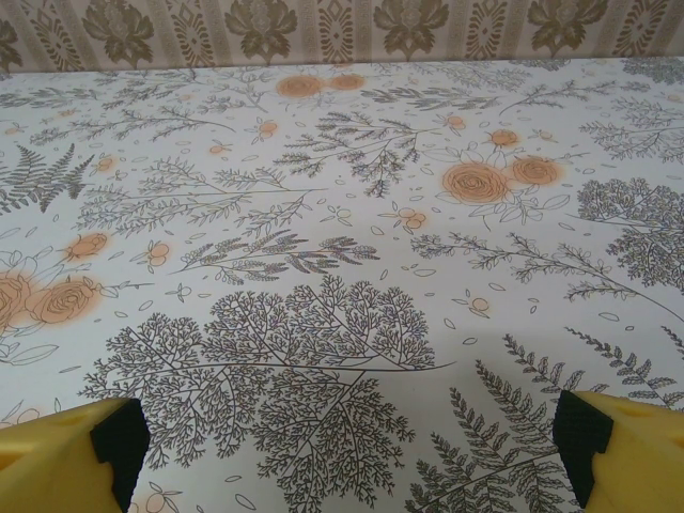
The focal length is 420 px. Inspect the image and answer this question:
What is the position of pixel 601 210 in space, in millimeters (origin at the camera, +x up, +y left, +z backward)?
(27, -149, -240)

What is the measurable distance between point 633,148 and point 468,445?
0.237 metres

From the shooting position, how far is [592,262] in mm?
215

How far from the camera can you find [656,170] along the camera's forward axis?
261mm

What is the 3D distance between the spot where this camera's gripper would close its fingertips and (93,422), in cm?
5.1

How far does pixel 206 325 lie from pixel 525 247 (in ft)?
0.557

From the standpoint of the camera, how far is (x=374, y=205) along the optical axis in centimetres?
25.1

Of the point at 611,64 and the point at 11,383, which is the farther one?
the point at 611,64

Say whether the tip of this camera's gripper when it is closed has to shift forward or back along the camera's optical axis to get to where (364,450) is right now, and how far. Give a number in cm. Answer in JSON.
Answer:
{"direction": "forward", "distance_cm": 6.7}

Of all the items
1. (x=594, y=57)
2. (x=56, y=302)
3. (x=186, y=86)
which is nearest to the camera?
(x=56, y=302)

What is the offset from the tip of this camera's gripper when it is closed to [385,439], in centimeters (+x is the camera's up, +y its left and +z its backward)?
(-3.6, -1.5, -6.9)

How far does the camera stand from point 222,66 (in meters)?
0.386

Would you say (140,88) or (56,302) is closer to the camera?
(56,302)

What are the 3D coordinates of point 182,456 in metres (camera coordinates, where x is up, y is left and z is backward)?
(-0.078, 0.064, -0.161)

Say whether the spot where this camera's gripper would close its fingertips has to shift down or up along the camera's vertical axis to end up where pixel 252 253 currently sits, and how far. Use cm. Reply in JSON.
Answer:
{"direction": "up", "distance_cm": 3.7}

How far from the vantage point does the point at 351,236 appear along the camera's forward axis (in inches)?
9.26

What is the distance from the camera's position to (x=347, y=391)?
0.176 m

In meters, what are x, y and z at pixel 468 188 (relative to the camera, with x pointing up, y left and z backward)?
(0.042, -0.076, -0.258)

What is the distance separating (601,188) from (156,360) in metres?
0.265

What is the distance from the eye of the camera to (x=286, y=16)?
391mm

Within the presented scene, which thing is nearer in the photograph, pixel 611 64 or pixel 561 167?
pixel 561 167

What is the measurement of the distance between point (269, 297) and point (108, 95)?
27.8cm

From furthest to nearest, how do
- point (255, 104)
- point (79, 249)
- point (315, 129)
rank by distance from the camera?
point (255, 104), point (315, 129), point (79, 249)

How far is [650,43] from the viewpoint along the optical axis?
1.286 feet

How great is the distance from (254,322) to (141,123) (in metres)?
0.220

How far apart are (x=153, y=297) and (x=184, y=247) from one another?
1.40 inches

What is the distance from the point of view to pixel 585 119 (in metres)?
0.303
